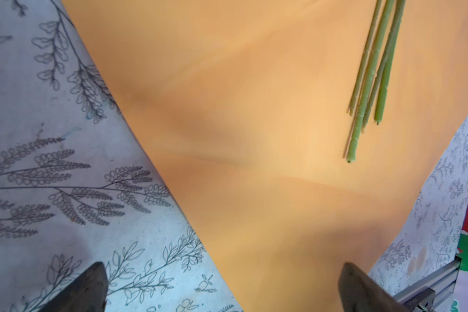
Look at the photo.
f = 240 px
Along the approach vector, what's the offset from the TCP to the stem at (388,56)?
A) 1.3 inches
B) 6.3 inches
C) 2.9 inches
B
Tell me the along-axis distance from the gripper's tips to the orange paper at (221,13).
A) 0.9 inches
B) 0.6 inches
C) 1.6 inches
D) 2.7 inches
D
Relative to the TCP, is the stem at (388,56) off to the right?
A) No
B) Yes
B
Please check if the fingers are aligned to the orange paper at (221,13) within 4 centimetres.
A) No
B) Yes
A
